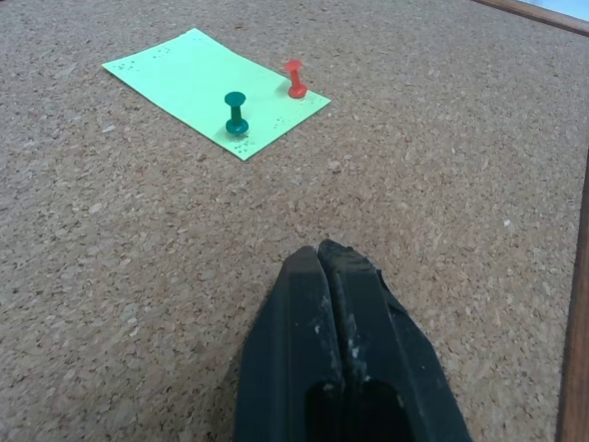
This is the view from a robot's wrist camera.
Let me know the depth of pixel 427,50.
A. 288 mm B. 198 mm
B
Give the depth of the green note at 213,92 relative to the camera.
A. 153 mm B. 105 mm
A
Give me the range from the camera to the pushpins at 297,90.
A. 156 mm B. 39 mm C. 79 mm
A
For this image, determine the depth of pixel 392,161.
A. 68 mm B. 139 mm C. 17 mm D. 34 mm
B
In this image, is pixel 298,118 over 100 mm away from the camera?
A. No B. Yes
B
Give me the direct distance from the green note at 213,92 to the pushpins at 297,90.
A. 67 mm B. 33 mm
B
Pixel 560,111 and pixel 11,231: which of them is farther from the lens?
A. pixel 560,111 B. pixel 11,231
A
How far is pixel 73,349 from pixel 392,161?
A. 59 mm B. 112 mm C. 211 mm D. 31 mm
B
